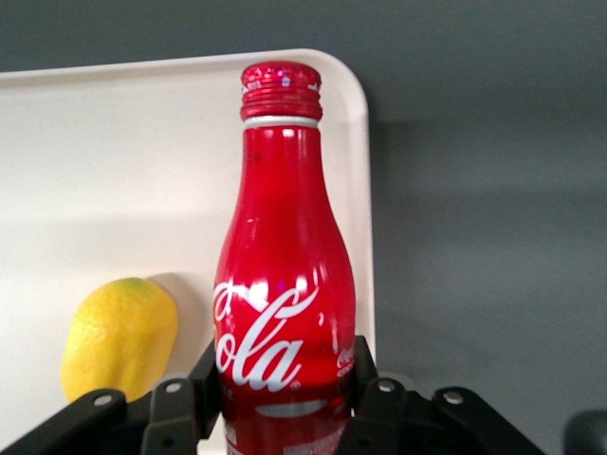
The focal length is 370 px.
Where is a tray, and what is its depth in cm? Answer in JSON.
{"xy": [115, 142], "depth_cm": 21.6}
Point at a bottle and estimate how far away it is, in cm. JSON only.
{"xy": [284, 275], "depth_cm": 11.0}
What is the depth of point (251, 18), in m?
0.20
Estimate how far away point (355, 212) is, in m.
0.21
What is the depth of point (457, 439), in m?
0.09
